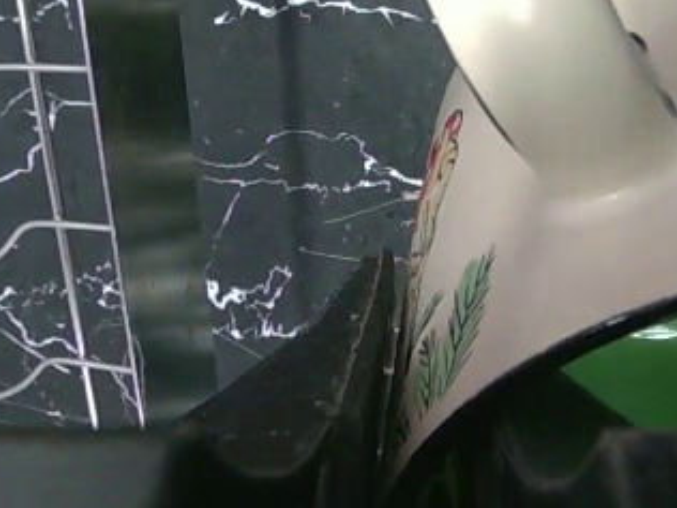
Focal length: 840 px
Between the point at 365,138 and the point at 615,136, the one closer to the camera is the point at 615,136.
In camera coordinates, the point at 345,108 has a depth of twenty-two centimetres.
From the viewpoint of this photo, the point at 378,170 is twenty-two centimetres away.
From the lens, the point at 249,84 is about twenty-three centimetres away.
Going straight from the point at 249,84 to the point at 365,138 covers three centimetres.
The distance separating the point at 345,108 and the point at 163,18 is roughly six centimetres.
